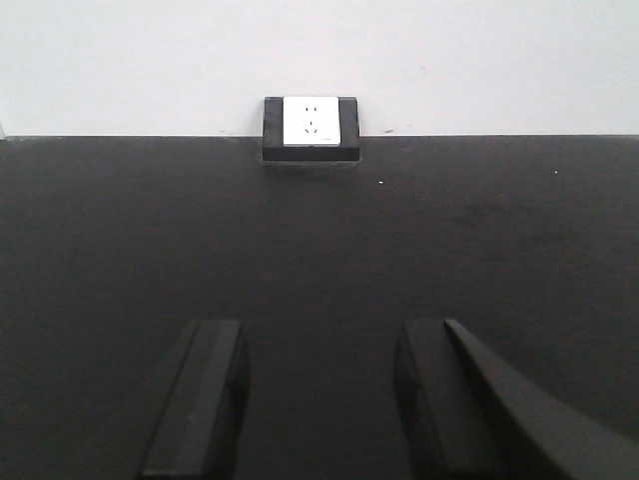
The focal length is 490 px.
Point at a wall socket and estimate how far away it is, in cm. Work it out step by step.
Pixel: (310, 117)
Edges: (283, 122), (338, 122)
Size in pixels = 338 − 283 = 55 px
Physical size ≈ 8.4 cm
Depth = focal length × physical size / size in pixels = 490 × 8.4 / 55 = 74.8 cm
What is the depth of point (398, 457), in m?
0.36
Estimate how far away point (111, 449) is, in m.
0.07
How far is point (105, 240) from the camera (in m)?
0.57
